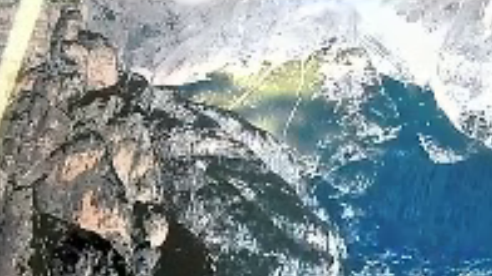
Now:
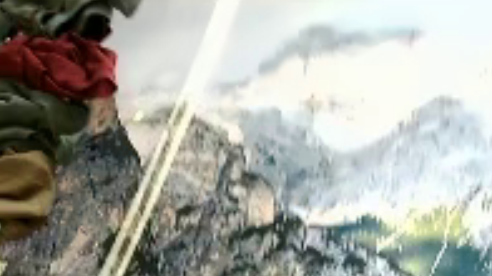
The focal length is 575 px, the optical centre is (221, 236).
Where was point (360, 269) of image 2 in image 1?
[211, 130]
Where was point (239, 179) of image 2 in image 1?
[75, 38]
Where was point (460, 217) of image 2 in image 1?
[314, 70]
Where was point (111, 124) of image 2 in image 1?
out of view
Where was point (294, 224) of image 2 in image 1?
[139, 86]
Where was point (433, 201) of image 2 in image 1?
[286, 55]
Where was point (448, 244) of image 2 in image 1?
[302, 98]
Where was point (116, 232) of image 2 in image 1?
out of view
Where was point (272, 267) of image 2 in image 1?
[117, 133]
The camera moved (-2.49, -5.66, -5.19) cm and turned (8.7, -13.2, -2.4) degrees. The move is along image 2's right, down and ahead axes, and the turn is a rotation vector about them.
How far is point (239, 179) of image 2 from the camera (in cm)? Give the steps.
Match in image 1: (75, 38)
Lens distortion: small
Corrected for the turn = (75, 38) rotated by (-8.7, 13.2, 2.4) degrees = (220, 133)
Disparity in y = 133 − 179 = -46 px
Pixels from centre = 133 − 236 = -103 px
Depth = (focal length × move down − pixels from centre × move ahead) ÷ disparity = (575 × (-5.66) − (-103) × (-5.19)) ÷ (-46) = (-3254.5 − 534.57) ÷ (-46) = -3789.07 ÷ (-46) = 82.4 cm
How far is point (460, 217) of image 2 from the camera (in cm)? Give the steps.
Match in image 1: (314, 70)
Lens distortion: small
Corrected for the turn = (314, 70) rotated by (-8.7, 13.2, 2.4) degrees = (458, 161)
Disparity in y = 161 − 217 = -56 px
Pixels from centre = 161 − 236 = -75 px
Depth = (focal length × move down − pixels from centre × move ahead) ÷ disparity = (575 × (-5.66) − (-75) × (-5.19)) ÷ (-56) = (-3254.5 − 389.25) ÷ (-56) = -3643.75 ÷ (-56) = 65.1 cm
